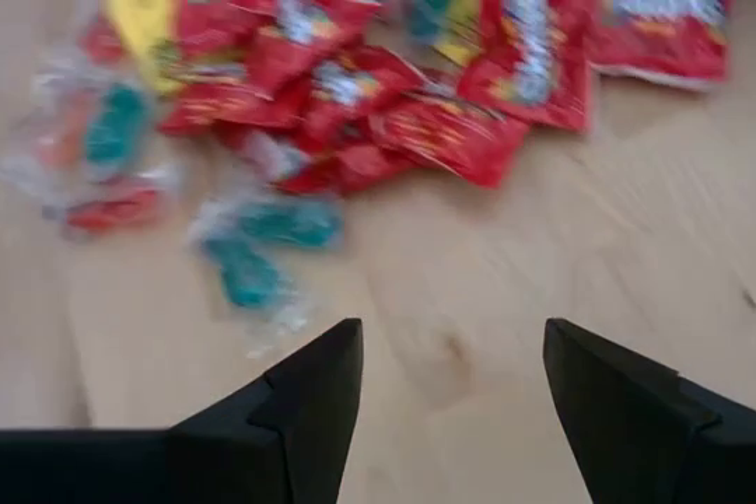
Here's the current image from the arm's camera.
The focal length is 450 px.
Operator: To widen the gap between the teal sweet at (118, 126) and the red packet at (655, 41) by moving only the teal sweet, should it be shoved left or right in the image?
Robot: left
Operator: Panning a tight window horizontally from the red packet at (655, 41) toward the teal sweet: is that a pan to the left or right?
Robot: left
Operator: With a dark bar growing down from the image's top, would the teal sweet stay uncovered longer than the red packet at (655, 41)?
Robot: yes
